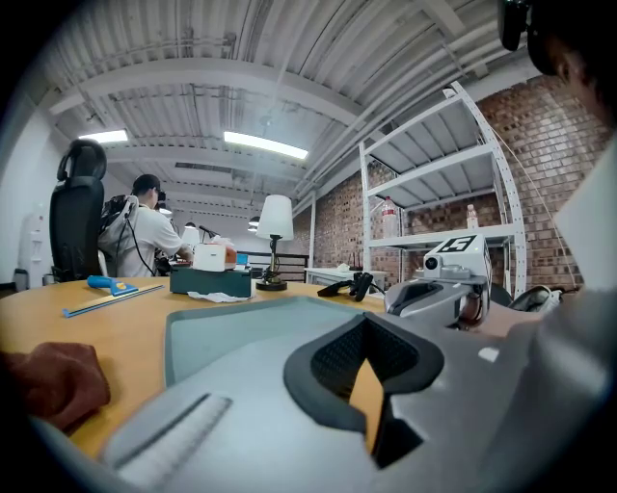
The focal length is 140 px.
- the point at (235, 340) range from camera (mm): 179
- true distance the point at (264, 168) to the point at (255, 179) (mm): 641
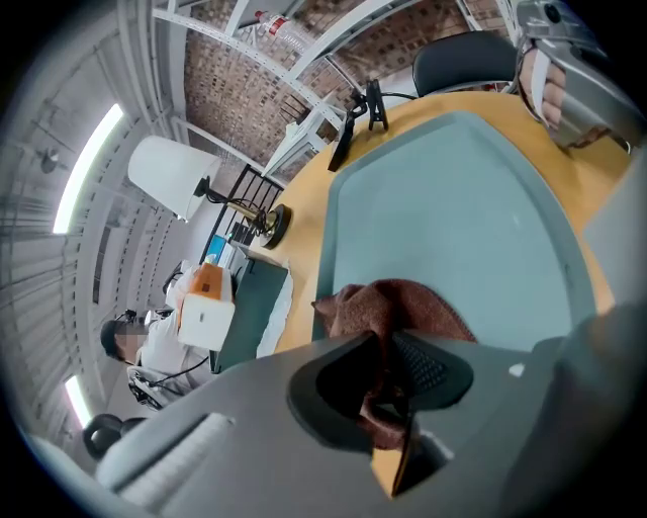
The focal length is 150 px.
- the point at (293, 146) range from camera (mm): 895
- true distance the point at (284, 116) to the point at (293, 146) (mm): 962
